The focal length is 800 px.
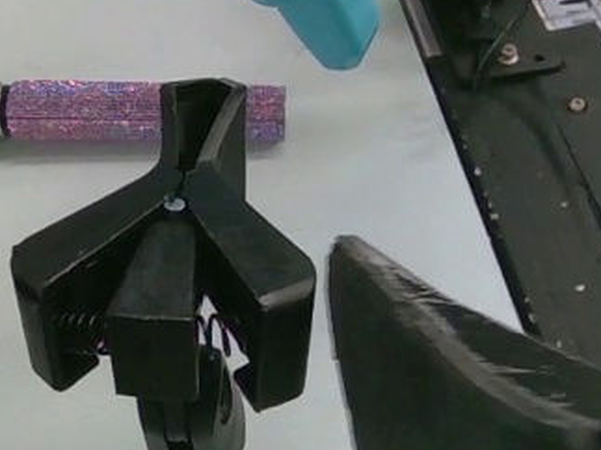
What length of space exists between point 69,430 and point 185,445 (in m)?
0.295

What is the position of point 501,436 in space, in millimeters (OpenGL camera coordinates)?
(19, -20, -83)

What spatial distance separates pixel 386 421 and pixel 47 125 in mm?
436

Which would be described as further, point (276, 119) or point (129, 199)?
point (276, 119)

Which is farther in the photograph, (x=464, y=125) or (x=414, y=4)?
(x=414, y=4)

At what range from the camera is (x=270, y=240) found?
0.450 feet

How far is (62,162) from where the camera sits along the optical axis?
52.4cm

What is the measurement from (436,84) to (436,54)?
0.025 metres

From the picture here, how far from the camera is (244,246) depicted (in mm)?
135

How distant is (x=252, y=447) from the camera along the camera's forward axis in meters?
0.431

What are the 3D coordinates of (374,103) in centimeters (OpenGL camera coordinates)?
(4.8, 8.3, -55.2)

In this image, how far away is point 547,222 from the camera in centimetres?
50.2

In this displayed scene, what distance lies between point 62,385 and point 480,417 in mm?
79

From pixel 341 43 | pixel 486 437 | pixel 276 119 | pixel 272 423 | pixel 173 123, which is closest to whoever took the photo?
pixel 486 437

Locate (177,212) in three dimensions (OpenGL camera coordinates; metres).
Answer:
(-0.022, 0.002, -0.142)

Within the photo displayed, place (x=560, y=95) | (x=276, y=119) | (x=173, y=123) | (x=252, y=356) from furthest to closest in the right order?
1. (x=560, y=95)
2. (x=276, y=119)
3. (x=173, y=123)
4. (x=252, y=356)

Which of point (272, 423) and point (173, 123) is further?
point (272, 423)

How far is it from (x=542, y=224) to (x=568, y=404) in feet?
1.431

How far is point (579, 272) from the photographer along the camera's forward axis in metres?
0.485

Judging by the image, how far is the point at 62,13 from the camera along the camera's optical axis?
599 millimetres

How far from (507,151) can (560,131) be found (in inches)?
1.47

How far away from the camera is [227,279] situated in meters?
0.131

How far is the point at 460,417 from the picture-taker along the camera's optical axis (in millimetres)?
93
